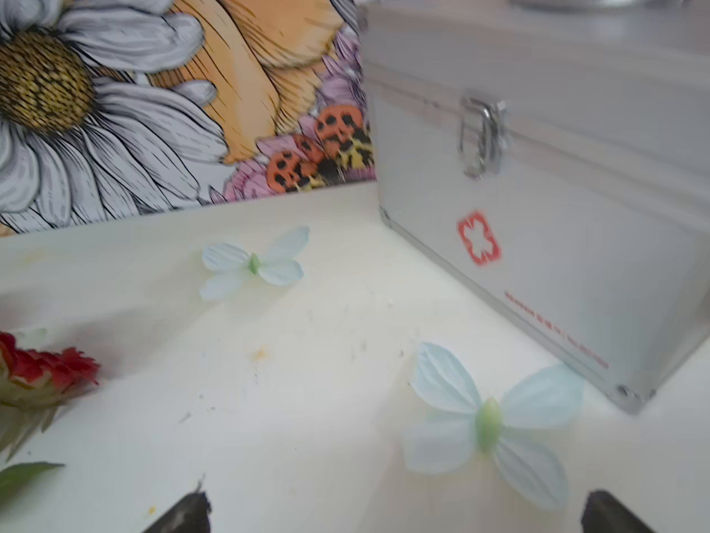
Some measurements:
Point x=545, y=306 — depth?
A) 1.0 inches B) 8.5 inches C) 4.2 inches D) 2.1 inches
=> B)
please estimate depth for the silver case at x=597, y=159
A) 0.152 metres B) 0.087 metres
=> A)
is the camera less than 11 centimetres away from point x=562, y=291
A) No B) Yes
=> A)
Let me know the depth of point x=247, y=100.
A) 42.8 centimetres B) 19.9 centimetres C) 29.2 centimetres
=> A)
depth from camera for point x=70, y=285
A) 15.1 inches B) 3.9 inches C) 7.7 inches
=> A)
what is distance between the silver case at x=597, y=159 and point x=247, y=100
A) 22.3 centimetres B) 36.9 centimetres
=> B)
